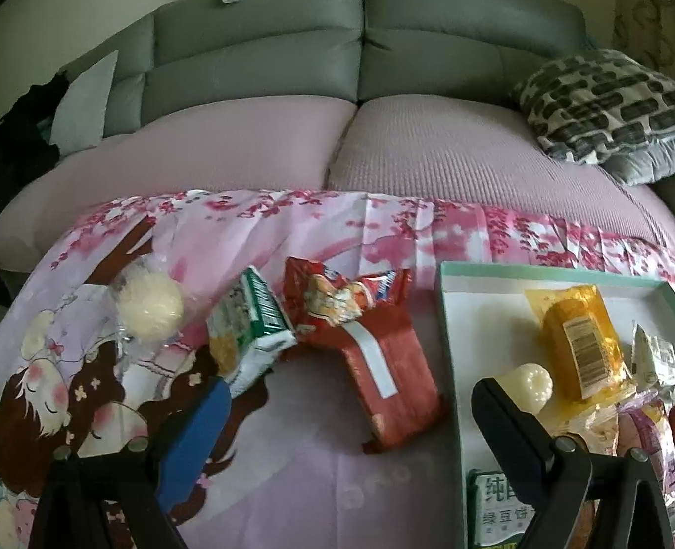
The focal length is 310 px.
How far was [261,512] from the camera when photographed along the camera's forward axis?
0.125m

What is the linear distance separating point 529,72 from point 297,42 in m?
0.672

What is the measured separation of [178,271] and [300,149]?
31.5 centimetres

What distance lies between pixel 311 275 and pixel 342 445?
103mm

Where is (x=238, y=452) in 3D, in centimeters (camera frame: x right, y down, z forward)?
(-5.9, 10.3, 15.0)

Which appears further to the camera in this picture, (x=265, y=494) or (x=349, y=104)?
(x=349, y=104)

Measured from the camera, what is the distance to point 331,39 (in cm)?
69.3

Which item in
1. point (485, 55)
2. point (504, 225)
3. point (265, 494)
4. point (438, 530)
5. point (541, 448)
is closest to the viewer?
point (541, 448)

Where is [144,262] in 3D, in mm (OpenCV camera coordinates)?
(-151, -12, 204)

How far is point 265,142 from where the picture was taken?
1.592 feet

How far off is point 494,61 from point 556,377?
871mm

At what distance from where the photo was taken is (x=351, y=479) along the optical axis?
0.452 ft

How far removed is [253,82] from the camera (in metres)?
0.739

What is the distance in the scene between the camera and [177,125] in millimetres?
637

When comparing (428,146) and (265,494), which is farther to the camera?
(428,146)

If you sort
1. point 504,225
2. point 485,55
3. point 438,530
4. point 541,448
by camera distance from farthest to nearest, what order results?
point 485,55 > point 504,225 > point 438,530 > point 541,448

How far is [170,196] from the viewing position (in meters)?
0.355

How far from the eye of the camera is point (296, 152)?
0.467 m

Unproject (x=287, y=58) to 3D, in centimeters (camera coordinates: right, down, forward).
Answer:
(-15.1, -63.0, 71.4)

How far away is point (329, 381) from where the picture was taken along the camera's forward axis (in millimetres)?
181

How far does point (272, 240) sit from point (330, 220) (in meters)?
0.059

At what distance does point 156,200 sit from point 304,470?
1.221ft

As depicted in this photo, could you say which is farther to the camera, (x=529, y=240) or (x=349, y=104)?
(x=349, y=104)
